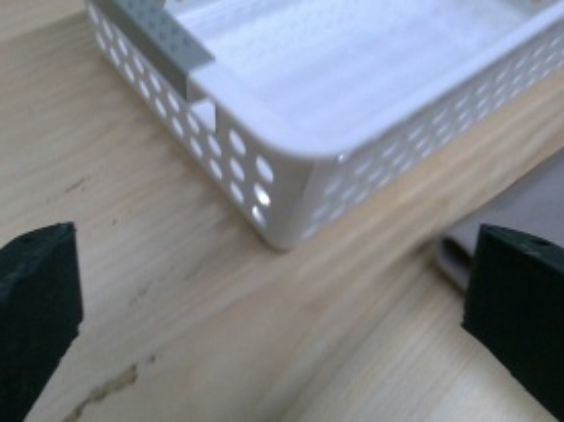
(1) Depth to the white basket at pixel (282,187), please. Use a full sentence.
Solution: In this image, the depth of the white basket at pixel (282,187) is roughly 137 millimeters.
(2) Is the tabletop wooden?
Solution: Yes, the surface has a light wood grain.
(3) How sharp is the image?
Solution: Soft and slightly blurry.
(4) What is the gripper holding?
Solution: The gripper is open and holding nothing.
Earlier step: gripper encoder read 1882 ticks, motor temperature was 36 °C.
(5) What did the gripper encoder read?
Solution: 1882 ticks
